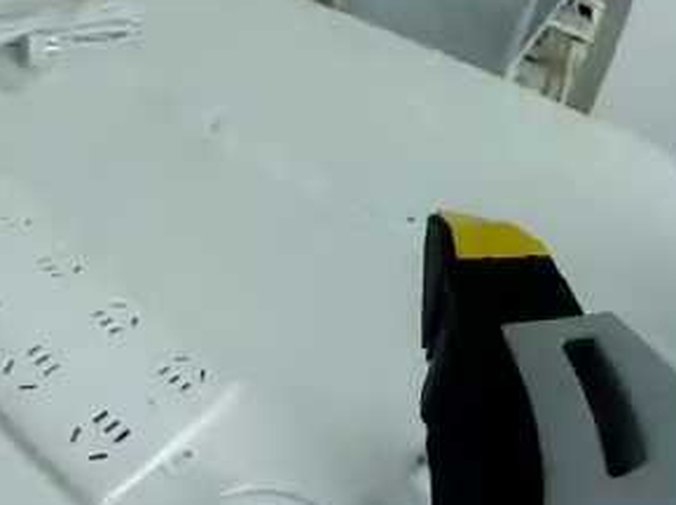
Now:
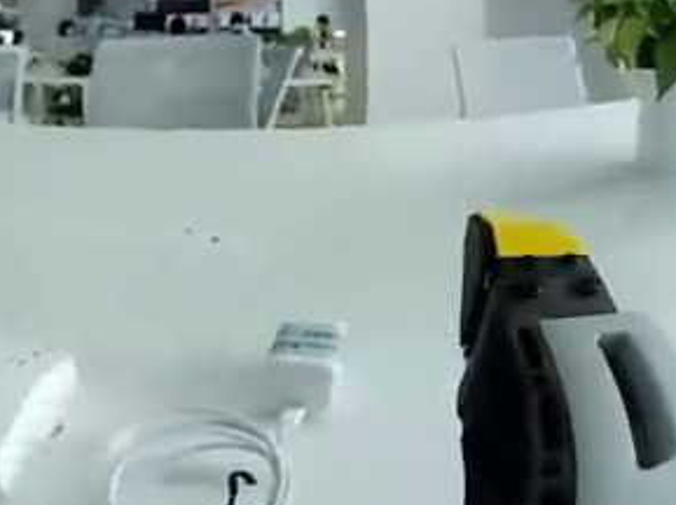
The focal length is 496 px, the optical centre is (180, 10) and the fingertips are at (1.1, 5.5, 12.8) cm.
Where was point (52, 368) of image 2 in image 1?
[213, 403]
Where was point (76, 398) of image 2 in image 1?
[220, 425]
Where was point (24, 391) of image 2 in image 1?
[172, 433]
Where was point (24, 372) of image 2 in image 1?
[181, 405]
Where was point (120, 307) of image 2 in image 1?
[310, 309]
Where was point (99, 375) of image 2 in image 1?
[254, 402]
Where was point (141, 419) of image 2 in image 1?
[266, 472]
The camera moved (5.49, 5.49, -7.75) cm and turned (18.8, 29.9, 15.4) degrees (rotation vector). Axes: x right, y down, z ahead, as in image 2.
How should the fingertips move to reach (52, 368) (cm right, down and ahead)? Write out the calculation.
Match in image 1: (213, 403)
Lens distortion: too large to triangulate
Depth by eye ≈ 18.0 cm
Right of the camera ≈ -5.9 cm
Down from the camera ≈ 16.6 cm
Offset = (right, down, depth) - fingertips = (-5.9, 16.6, 18.0) - (1.1, 5.5, 12.8) = (-7.0, 11.1, 5.2) cm
Would closing now pinch that exact spot? no
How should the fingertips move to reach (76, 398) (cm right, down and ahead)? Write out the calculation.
Match in image 1: (220, 425)
Lens distortion: too large to triangulate
Depth by eye ≈ 19.2 cm
Right of the camera ≈ -5.3 cm
Down from the camera ≈ 19.9 cm
Offset = (right, down, depth) - fingertips = (-5.3, 19.9, 19.2) - (1.1, 5.5, 12.8) = (-6.4, 14.4, 6.4) cm
Would closing now pinch that exact spot? no
